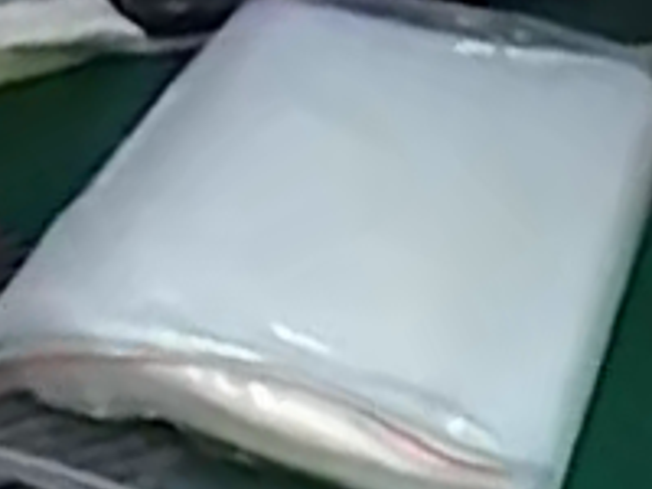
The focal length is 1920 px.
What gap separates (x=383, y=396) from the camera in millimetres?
422

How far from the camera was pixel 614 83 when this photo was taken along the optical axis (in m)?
0.566

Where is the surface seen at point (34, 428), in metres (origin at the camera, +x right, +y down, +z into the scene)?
(-0.068, 0.043, 0.444)

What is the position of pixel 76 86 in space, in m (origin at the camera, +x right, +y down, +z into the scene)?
(-0.081, -0.051, 0.623)

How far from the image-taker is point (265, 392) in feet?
1.361

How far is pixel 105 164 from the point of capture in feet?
1.632

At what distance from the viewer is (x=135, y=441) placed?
44.8cm

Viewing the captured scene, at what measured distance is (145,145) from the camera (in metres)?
0.504

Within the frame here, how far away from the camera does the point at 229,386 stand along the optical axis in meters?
0.415

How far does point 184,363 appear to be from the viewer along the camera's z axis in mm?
414

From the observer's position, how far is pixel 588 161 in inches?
20.96

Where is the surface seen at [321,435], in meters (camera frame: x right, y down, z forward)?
(-0.001, 0.042, 0.423)
